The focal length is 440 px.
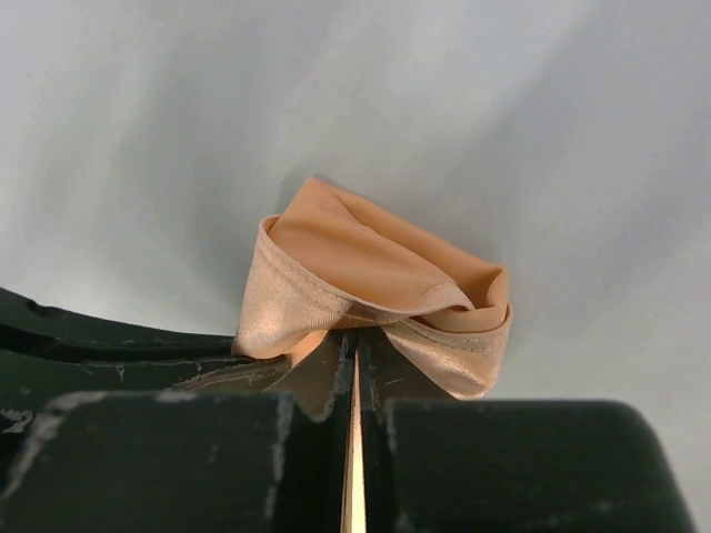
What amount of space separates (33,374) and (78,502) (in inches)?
2.88

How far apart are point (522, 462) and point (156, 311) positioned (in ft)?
0.66

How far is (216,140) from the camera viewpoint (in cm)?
17.1

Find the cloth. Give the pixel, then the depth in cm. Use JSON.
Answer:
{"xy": [368, 279], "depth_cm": 13.6}

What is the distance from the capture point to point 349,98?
15.2 cm

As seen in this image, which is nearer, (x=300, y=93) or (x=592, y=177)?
(x=592, y=177)

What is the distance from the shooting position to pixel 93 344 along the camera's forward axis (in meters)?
0.11

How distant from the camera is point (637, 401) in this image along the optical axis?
0.490ft

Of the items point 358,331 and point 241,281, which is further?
point 241,281

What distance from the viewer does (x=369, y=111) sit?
151 mm

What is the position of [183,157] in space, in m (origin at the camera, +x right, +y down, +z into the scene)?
(-0.073, -0.044, 0.177)

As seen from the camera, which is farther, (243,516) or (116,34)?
(116,34)

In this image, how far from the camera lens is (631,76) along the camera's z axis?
0.13 m

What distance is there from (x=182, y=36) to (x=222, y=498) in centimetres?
17.8

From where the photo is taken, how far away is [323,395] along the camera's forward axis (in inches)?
3.06

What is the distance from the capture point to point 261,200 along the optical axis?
6.82 inches

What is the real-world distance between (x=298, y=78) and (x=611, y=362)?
148mm

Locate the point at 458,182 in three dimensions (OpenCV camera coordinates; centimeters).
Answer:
(3.2, -2.9, 14.9)
